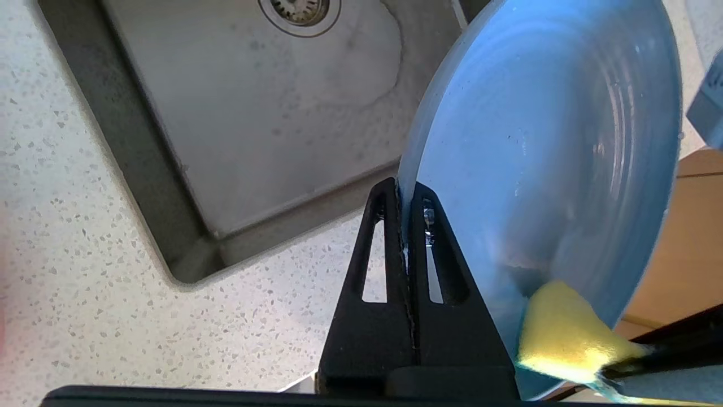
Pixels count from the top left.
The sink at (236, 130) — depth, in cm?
48.6 cm
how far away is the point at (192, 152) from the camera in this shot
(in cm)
46.9 cm
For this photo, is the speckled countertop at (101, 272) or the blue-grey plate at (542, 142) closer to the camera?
The blue-grey plate
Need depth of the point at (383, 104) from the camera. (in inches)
21.5 in
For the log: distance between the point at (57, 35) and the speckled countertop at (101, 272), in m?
0.170 m
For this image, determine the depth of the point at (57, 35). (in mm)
257 mm
